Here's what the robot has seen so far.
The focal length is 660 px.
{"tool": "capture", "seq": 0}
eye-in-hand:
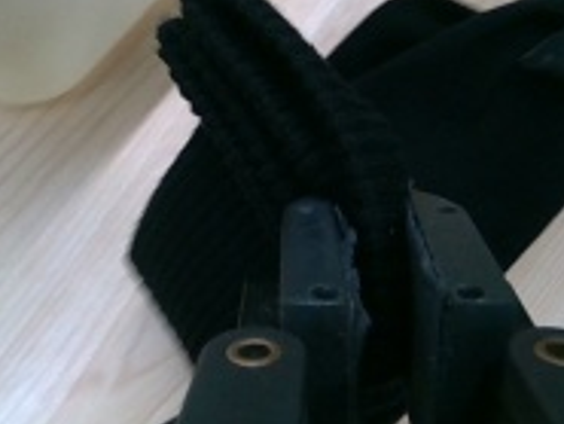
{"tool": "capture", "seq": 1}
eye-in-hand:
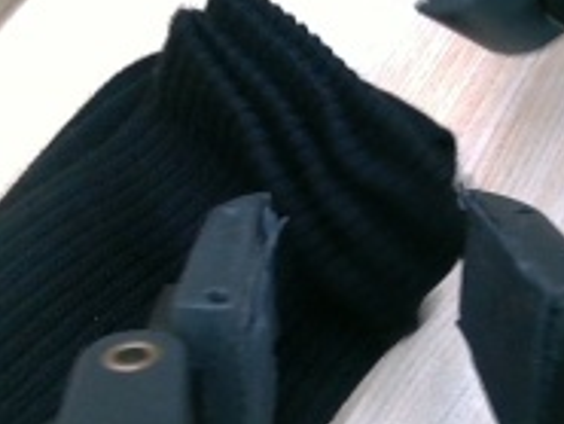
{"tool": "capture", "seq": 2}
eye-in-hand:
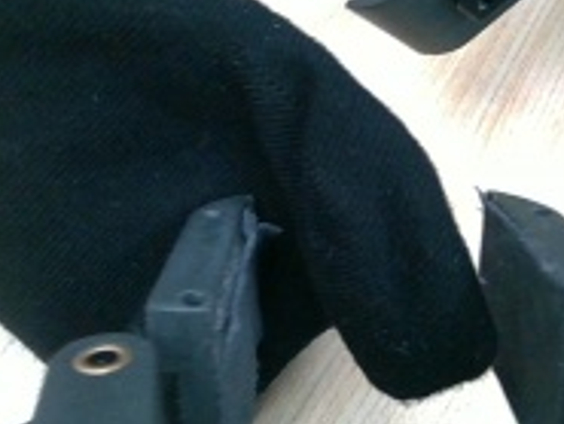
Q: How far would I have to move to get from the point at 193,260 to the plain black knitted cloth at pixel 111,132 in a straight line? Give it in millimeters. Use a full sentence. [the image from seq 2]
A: A straight line from the point at 193,260 to the plain black knitted cloth at pixel 111,132 would be 40 millimetres long.
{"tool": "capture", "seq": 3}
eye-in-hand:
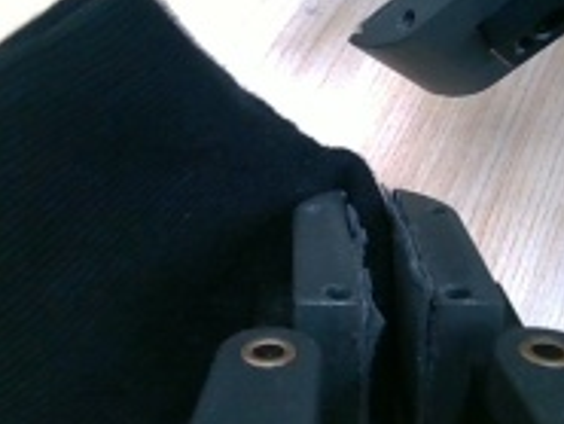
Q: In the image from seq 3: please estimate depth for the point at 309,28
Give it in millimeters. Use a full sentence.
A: Seen from the camera, the point at 309,28 lies at a depth of 157 millimetres.
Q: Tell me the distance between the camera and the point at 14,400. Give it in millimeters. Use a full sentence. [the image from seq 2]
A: The range from the camera to the point at 14,400 is 134 millimetres.
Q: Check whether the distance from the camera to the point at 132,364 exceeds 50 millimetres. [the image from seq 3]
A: yes
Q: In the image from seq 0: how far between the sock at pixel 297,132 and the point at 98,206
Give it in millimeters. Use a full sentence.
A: The straight-line distance between the sock at pixel 297,132 and the point at 98,206 is 111 millimetres.
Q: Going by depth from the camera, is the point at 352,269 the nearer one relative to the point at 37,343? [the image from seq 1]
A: no
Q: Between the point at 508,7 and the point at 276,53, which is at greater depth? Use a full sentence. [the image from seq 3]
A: Of the point at 508,7 and the point at 276,53, the camera is farther from the point at 276,53.
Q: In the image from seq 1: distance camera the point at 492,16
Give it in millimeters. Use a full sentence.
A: Looking through the camera, the point at 492,16 is about 109 millimetres away.
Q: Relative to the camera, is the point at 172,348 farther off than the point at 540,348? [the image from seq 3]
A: yes
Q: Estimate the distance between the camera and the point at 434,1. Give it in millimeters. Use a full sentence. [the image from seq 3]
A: The point at 434,1 lies at roughly 96 millimetres from the camera.
